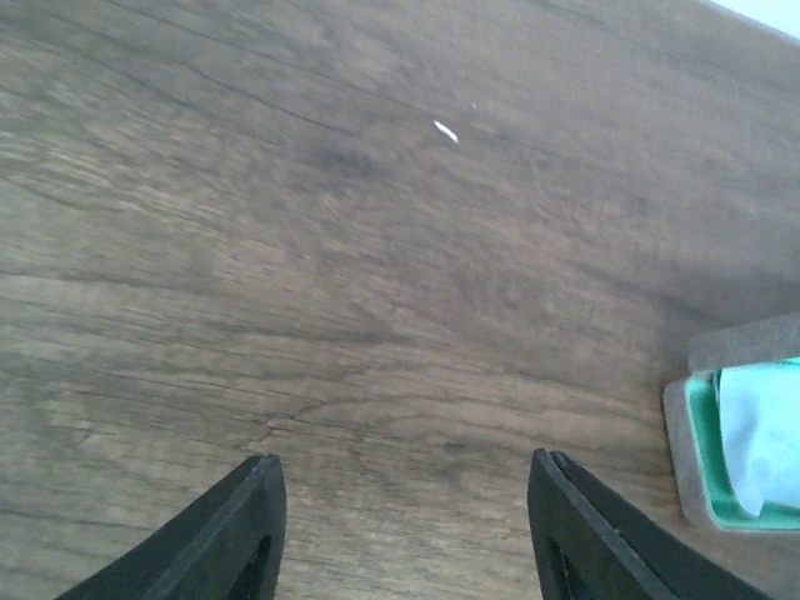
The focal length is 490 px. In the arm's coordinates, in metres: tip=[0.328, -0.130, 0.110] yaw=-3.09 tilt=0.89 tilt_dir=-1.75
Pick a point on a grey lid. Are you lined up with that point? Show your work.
Grey lid: at (768, 340)
Going straight down, the gripper lands at: (334, 504)
Gap right in the image ≈ 0.154 m
Gap up in the image ≈ 0.056 m
Image right, in the arm's axes = (cos(yaw), sin(yaw)) = (cos(-3.09), sin(-3.09)) = (-0.999, -0.052)
Image up, in the arm's axes = (-sin(yaw), cos(yaw)) = (0.052, -0.999)
Move = gap right * image right + gap up * image up = 0.154 * (-0.999, -0.052) + 0.056 * (0.052, -0.999) = (-0.151, -0.064) m
New position = tip + move = (0.328, -0.130) + (-0.151, -0.064) = (0.177, -0.194) m
Distance to move = sqrt((-0.151)^2 + (-0.064)^2) = 0.164 m
Lined up (within 0.02 m)? 0.164 >= 0.02, so no
